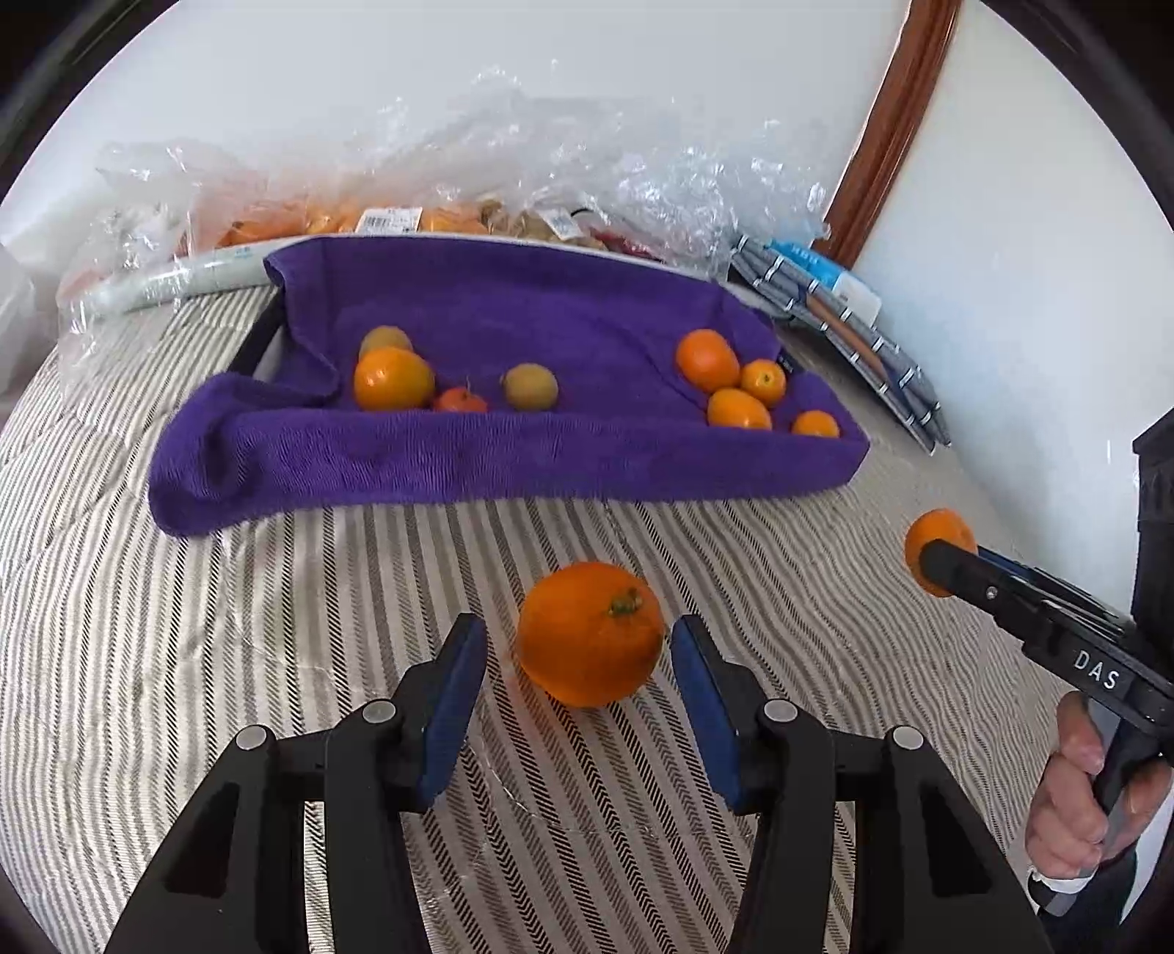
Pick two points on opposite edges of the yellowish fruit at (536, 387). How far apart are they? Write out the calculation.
Physical size ≈ 2.4 cm
Endpoints: (503, 387), (558, 387)
Size in the image = 558 − 503 = 55 px
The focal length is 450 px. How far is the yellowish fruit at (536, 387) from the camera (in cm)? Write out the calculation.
Depth = focal length × physical size / size in the image = 450 × 2.4 / 55 = 19.6 cm
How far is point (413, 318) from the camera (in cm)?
24.1
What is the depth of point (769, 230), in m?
0.35
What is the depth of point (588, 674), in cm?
11.2
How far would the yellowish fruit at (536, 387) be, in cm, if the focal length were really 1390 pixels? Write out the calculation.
Depth = focal length × physical size / size in the image = 1390 × 2.4 / 55 = 60.7 cm
